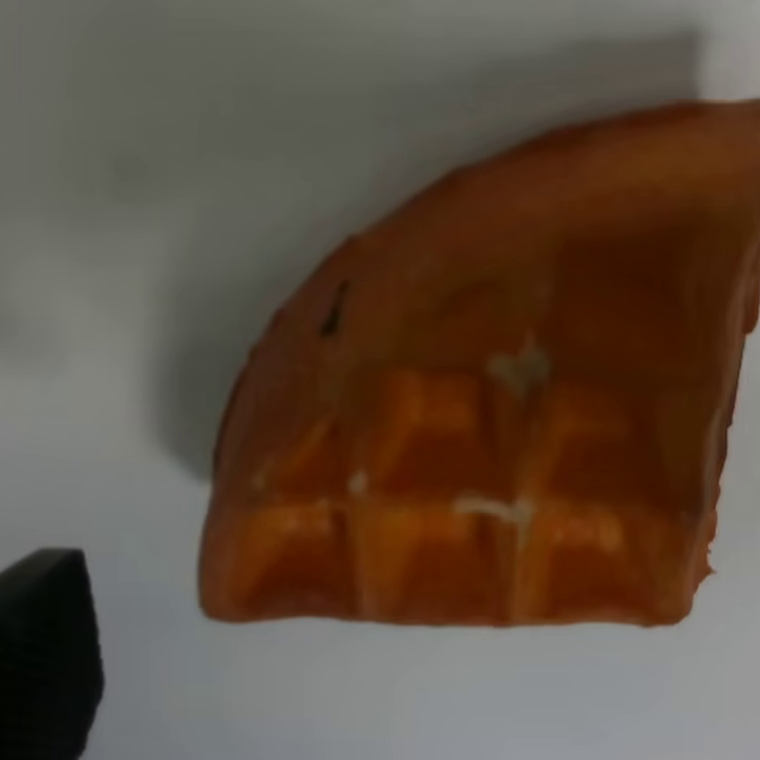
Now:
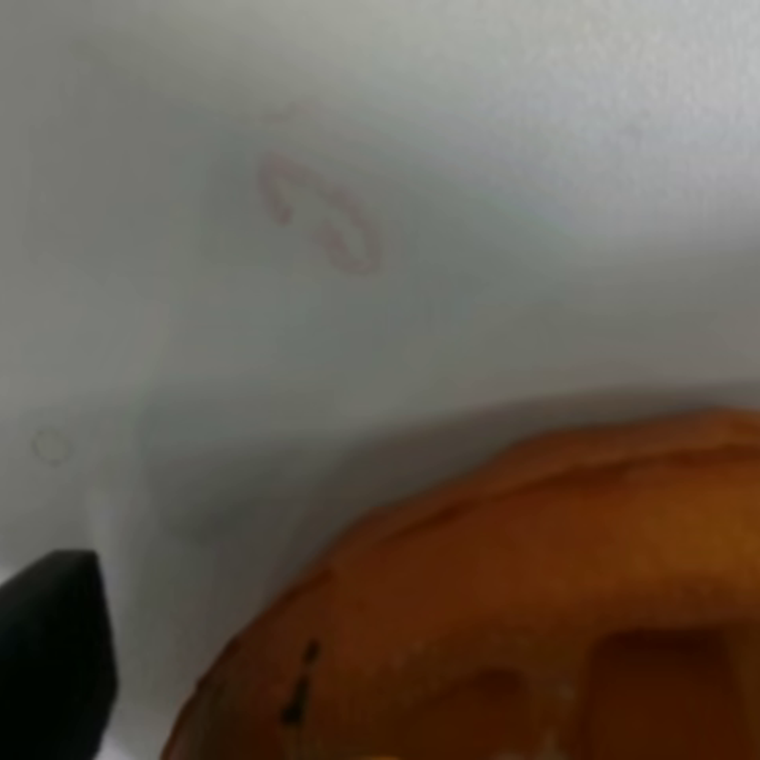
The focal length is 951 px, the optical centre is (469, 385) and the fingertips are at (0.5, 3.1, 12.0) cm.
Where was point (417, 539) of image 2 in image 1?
[428, 202]
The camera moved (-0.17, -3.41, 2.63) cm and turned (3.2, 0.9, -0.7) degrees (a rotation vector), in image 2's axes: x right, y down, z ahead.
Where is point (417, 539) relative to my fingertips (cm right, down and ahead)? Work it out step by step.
In image 1: (428, 202)
Lens distortion: small
Without the rotation = (428, 202) rotated by (-3.2, -0.9, 0.7) degrees = (415, 256)
Disparity in y = 256 - 539 = -283 px
Pixels from centre = 256 - 385 = -129 px
Depth = (focal length * move down - pixels from centre * move ahead) / disparity = (951 * (-3.41) - (-129) * 2.63) / (-283) = (-3242.91 - (-339.27)) / (-283) = -2903.64 / (-283) = 10.3 cm
Right of the camera = (x - centre x) * depth / focal length = (417 - 469) * 10.3 / 951 = -0.6 cm
Down from the camera = (y - centre y) * depth / focal length = (539 - 385) * 10.3 / 951 = 1.7 cm
Offset = (right, down, depth) - fingertips = (-0.6, 1.7, 10.3) - (0.5, 3.1, 12.0) = (-1.1, -1.4, -1.7) cm
If I closed now, would that point be between the fingertips? no
